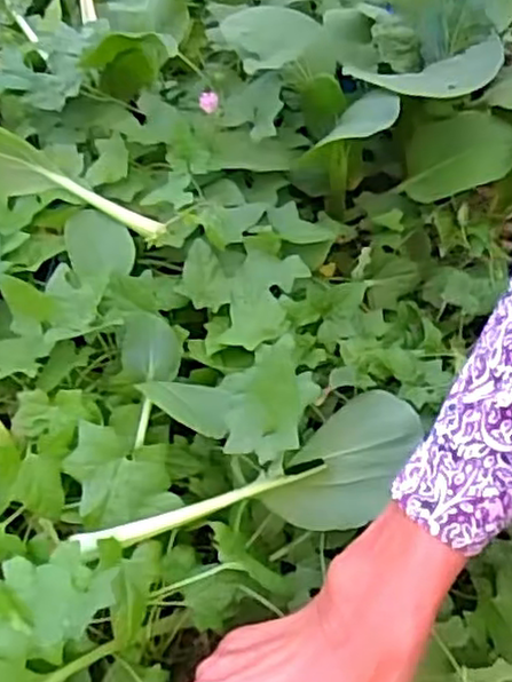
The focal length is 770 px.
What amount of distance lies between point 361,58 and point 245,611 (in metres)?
0.328

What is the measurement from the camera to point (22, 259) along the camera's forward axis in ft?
1.432

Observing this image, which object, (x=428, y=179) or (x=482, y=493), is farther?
(x=428, y=179)

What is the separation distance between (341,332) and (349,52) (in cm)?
17.9

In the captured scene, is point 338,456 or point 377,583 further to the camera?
point 338,456

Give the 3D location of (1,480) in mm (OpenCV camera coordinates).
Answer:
(-118, 64, 369)

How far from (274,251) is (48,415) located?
0.475 ft

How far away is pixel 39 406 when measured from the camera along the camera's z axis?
1.255 feet

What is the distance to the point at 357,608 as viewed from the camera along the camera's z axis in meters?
0.304

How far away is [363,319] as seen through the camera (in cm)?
44.1

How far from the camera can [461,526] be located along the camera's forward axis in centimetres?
29.4

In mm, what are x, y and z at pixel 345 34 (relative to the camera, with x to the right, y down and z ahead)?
(56, -192, 475)

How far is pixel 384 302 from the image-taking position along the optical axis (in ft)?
1.551

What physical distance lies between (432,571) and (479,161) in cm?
24.6

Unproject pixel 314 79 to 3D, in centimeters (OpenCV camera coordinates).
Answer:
(3.6, -15.9, 46.1)

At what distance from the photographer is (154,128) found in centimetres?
44.7

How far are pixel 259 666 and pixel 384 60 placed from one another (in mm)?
341

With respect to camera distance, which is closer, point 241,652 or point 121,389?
point 241,652

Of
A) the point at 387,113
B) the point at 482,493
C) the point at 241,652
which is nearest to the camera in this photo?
the point at 482,493

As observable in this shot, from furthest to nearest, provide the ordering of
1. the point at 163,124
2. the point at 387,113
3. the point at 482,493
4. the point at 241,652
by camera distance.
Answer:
the point at 163,124 → the point at 387,113 → the point at 241,652 → the point at 482,493

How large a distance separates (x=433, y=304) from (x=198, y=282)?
0.483ft

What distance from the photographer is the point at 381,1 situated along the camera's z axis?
50.6 cm

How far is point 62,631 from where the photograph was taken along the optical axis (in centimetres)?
31.4
